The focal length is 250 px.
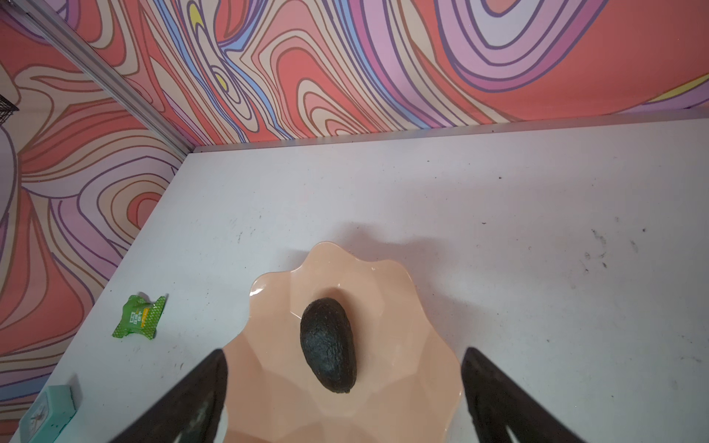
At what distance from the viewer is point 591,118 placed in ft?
1.124

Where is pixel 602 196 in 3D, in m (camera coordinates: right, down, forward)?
(0.305, -0.026, 0.290)

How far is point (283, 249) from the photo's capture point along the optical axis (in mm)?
415

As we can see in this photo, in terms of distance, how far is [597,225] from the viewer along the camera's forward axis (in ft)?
0.912

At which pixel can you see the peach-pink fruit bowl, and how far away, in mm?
(383, 387), 269 mm

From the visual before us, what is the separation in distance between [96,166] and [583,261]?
34.54 inches

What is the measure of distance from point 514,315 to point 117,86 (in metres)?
0.848

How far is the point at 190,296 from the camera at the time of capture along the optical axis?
1.435ft

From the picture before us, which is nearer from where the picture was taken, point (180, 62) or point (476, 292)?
point (476, 292)

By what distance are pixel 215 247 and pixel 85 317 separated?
1.237 ft

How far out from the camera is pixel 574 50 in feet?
0.995

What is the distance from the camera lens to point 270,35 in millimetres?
402

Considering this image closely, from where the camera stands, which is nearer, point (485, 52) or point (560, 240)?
point (560, 240)

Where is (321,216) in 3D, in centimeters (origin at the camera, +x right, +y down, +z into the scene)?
(-3.5, -0.5, 42.0)

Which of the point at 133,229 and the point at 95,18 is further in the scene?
the point at 133,229

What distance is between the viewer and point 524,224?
30.4cm

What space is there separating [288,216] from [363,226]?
14.5cm

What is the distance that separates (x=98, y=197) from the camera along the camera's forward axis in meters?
0.563

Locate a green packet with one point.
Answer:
[139,316]
